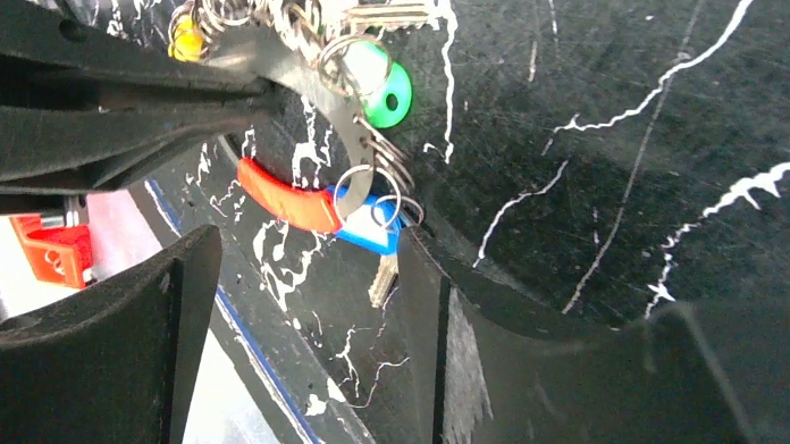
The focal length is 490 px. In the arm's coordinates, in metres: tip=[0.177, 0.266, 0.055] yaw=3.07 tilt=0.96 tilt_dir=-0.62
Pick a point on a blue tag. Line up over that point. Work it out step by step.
Blue tag: at (362, 233)
Spot straight below the gripper: (394, 197)
Gap right in the image ≈ -0.015 m
Gap up in the image ≈ -0.021 m
Image right, in the arm's axes = (cos(yaw), sin(yaw)) = (cos(3.07), sin(3.07)) = (-0.997, 0.072)
Image up, in the arm's axes = (-sin(yaw), cos(yaw)) = (-0.072, -0.997)
Move = gap right × image right + gap up × image up = -0.015 × (-0.997, 0.072) + (-0.021) × (-0.072, -0.997) = (0.016, 0.020) m
Goal = tip + move = (0.177, 0.266) + (0.016, 0.020) = (0.193, 0.286) m
Length of the move = √(0.016² + 0.020²) = 0.026 m
Already lined up (within 0.02 m)? 0.026 ≥ 0.02, so no
